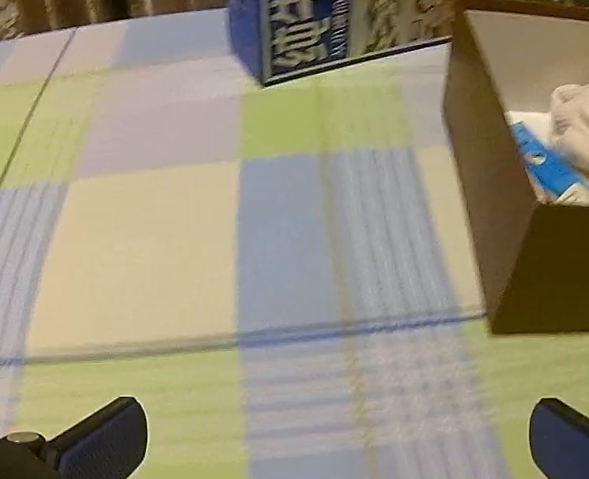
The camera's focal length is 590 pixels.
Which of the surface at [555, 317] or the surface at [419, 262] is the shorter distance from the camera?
surface at [555, 317]
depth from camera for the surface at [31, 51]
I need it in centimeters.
63.3
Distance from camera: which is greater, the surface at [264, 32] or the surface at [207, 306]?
surface at [264, 32]
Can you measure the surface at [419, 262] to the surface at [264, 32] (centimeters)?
25.5
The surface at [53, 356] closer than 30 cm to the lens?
No
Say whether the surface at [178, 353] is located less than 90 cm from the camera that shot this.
Yes
